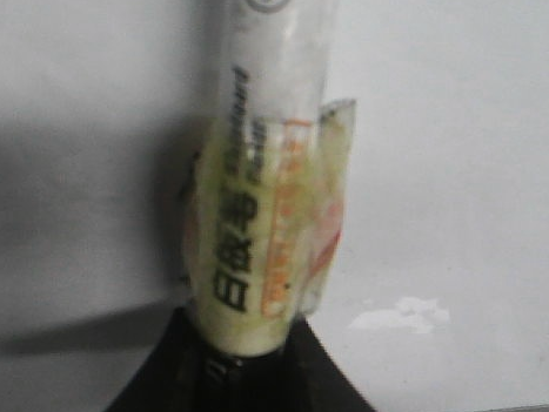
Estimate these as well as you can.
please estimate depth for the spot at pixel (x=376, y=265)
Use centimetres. It's about 13.2 cm away.
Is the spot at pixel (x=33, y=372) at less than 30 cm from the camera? Yes.
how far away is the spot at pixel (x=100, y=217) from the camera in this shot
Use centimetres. Close to 11.1 cm.
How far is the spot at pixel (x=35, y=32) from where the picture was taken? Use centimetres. Estimated at 9.0 cm.
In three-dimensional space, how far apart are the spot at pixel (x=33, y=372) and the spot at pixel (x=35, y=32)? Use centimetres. Estimated: 7.9 cm.
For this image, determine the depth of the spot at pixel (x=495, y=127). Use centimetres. That's 11.7 cm.
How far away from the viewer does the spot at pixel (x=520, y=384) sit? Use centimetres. 16.7 cm, roughly.
